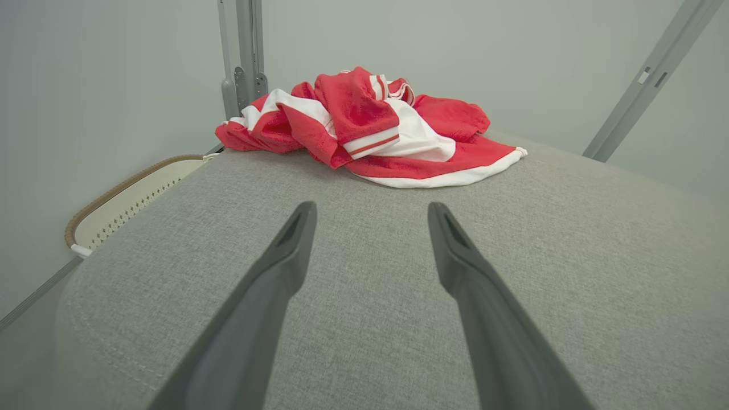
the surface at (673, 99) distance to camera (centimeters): 61.7
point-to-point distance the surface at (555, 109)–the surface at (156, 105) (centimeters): 94.3
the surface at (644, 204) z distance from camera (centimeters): 33.6
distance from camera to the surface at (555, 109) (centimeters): 70.2
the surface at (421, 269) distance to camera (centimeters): 21.7
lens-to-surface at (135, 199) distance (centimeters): 56.0
